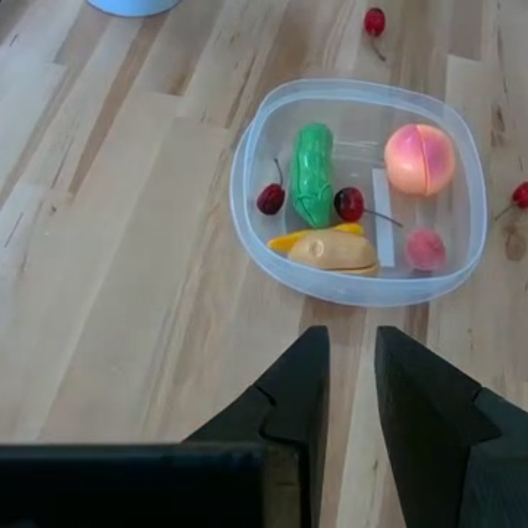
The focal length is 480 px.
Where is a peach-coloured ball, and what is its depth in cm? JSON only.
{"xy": [420, 148], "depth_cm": 33.8}
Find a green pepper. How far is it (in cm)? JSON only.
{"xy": [311, 167], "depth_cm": 33.2}
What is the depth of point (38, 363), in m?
0.285
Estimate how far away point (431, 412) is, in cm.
7.0
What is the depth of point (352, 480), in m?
0.279
